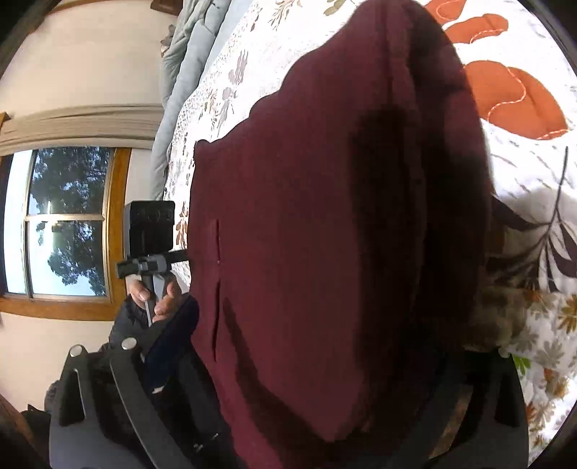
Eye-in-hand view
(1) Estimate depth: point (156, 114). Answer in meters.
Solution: 1.372
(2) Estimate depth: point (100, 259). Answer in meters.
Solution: 1.408
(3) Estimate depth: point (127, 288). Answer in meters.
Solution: 1.561
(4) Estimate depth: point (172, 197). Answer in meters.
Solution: 0.826
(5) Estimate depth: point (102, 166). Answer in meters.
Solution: 1.311
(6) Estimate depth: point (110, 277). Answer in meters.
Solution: 1.462
